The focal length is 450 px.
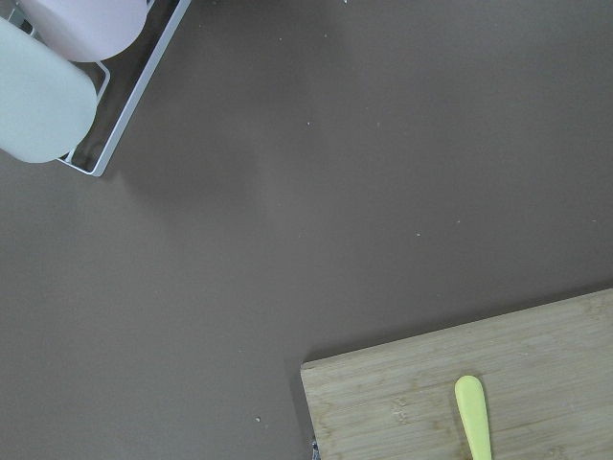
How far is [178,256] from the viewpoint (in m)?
0.381

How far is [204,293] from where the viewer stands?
1.245ft

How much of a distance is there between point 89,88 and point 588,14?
40.1cm

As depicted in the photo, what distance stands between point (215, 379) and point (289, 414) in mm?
69

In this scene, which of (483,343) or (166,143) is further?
(166,143)

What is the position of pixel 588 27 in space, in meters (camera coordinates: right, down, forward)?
(0.240, -0.175, 0.376)

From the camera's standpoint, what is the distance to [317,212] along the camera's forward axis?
379 mm

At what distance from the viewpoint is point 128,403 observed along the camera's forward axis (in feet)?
1.240

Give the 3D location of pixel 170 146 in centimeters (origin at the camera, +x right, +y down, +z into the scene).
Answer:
(-11.7, -7.4, 38.4)

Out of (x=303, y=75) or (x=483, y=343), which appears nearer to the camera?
(x=483, y=343)

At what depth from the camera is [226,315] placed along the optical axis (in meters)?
0.378

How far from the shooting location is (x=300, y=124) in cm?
38.1

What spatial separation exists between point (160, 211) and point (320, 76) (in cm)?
17.9

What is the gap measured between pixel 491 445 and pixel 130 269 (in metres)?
0.331

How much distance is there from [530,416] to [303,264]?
0.220m

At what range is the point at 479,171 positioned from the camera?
376 mm

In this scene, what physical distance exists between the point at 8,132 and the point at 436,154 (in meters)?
0.308

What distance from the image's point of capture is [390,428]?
1.173 ft

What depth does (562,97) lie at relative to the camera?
14.78 inches

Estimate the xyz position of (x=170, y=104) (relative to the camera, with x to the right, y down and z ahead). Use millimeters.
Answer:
(-118, -110, 385)

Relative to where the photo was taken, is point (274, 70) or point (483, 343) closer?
point (483, 343)
